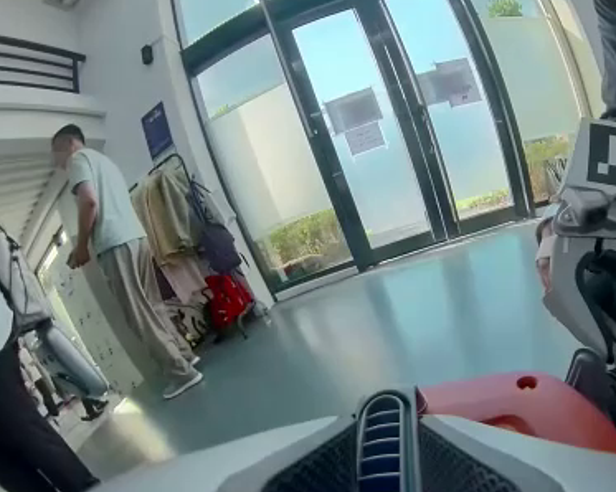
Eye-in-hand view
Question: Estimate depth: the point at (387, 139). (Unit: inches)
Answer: 78.1 in

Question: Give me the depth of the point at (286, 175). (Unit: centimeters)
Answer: 230.2 cm

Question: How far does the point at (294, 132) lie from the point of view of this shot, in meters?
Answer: 2.208 m

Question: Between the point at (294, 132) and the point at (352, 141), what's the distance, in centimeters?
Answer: 50.4 cm

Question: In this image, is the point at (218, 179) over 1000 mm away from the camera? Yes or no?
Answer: yes

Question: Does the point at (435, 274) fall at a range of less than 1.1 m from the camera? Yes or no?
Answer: no

